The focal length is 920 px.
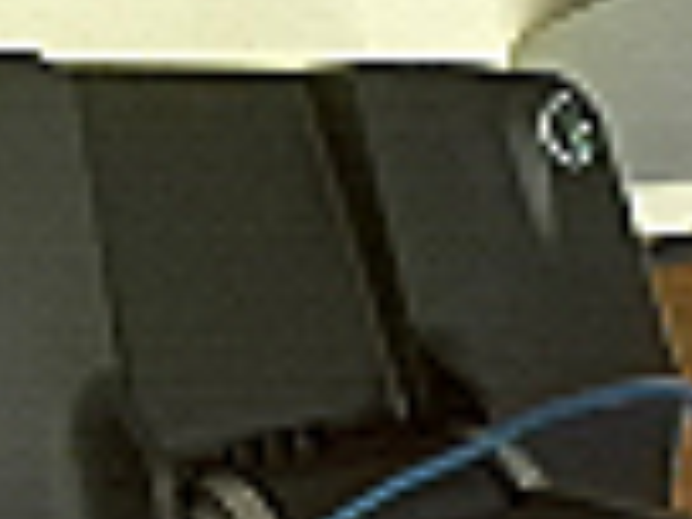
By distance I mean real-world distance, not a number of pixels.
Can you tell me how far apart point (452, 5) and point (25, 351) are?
746 millimetres

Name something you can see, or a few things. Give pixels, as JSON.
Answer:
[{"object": "blue cable", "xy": [452, 463]}]

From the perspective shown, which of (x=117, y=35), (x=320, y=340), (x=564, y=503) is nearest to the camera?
(x=564, y=503)

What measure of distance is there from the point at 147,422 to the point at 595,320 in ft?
1.100

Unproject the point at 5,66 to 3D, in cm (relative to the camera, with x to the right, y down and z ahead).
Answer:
(-18.5, -10.5, 48.0)

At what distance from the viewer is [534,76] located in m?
0.695

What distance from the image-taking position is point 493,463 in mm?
476

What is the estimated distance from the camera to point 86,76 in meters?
0.550

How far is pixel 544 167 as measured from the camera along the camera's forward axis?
681mm

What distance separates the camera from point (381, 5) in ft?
3.280

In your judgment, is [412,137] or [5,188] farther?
[412,137]

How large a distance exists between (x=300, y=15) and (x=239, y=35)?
0.078 meters

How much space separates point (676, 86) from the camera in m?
0.851

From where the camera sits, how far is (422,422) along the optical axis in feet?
1.826

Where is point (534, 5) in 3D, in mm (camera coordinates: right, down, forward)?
(224, -308, 1128)

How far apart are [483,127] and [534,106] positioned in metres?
0.055

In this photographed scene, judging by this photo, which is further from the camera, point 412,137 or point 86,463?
point 412,137

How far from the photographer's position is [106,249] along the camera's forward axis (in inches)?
20.42
